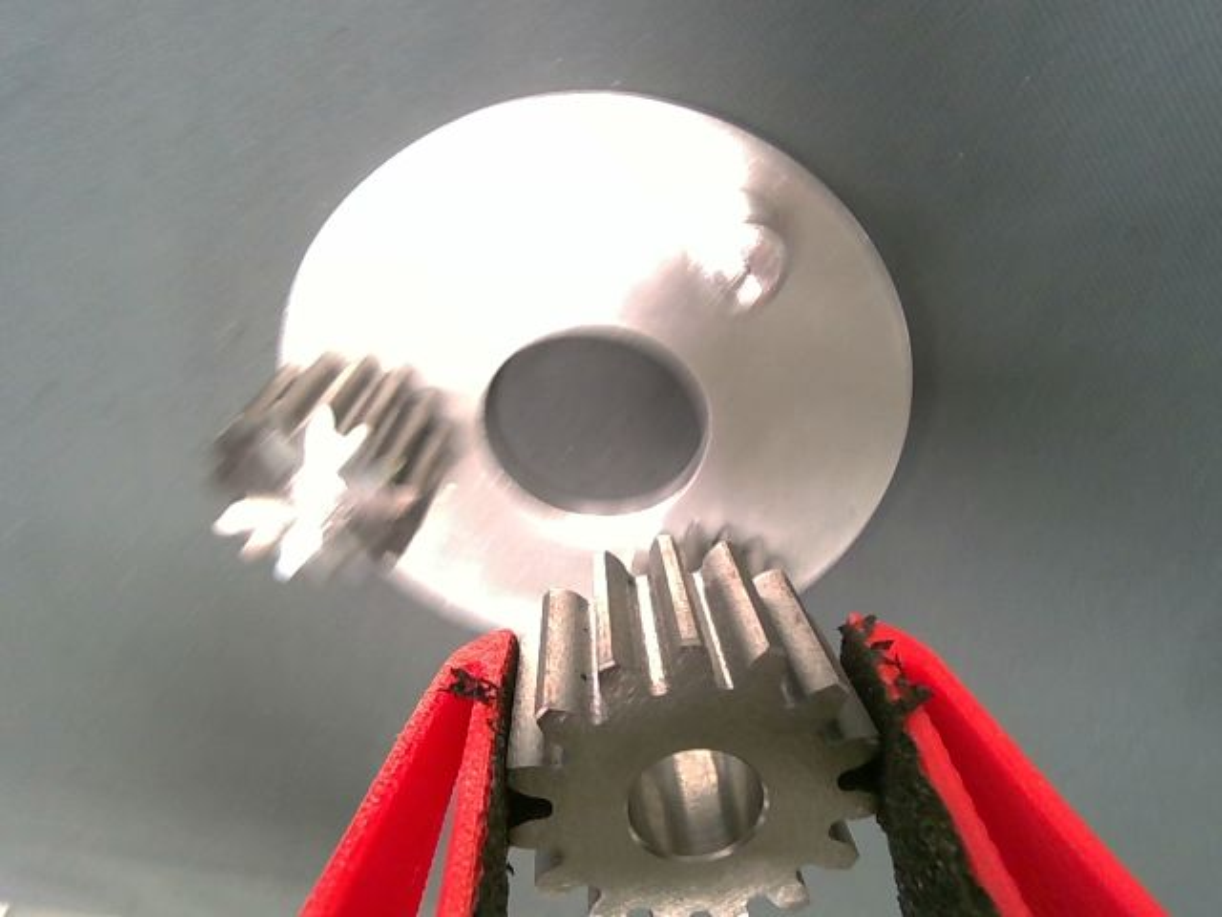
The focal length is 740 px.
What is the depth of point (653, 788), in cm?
8.4
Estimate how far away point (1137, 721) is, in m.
0.20
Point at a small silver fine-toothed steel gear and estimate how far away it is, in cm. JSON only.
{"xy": [694, 725], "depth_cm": 7.5}
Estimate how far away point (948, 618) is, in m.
0.18
